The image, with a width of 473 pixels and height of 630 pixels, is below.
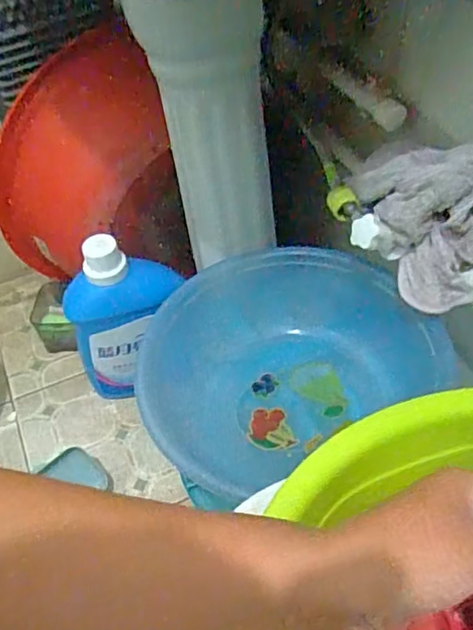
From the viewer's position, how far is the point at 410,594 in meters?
0.252

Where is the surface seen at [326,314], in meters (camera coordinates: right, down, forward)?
(0.110, -0.001, 0.706)

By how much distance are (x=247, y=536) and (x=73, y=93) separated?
0.696 metres

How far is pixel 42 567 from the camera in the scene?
258 mm

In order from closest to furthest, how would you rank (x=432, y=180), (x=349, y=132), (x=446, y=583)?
(x=446, y=583) → (x=432, y=180) → (x=349, y=132)

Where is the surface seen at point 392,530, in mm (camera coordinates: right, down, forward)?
(71, 99, 263)

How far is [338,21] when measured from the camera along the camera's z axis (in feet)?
2.169

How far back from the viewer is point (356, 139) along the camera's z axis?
2.689 ft

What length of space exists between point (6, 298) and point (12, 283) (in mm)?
35

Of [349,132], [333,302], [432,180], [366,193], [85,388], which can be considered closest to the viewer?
[432,180]

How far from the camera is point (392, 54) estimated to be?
2.367 ft

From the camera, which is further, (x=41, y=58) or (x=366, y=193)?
(x=41, y=58)

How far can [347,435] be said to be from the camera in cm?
40.3

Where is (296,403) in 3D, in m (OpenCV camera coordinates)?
(0.071, 0.104, 0.683)

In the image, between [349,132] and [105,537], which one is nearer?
[105,537]

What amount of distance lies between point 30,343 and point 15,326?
53 millimetres

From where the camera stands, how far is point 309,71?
723 mm

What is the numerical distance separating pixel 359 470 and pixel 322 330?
32.9cm

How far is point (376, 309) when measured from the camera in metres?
0.691

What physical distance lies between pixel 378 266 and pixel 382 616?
1.557ft

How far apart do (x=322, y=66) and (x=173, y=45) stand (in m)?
0.188

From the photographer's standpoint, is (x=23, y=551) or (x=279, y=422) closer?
(x=23, y=551)

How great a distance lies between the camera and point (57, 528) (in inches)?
10.57
